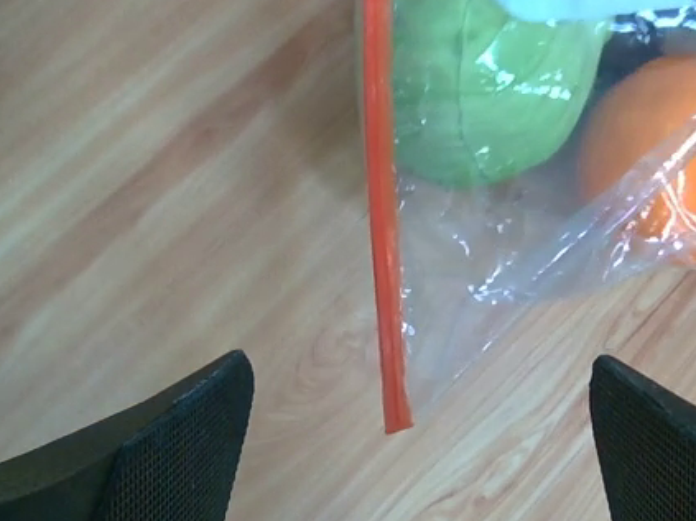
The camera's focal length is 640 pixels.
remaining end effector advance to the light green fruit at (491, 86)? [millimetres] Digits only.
93
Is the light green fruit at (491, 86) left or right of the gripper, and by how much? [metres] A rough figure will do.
right 0.02
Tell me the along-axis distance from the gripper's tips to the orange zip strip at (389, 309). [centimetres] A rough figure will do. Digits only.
3
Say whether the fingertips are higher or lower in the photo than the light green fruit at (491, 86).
lower
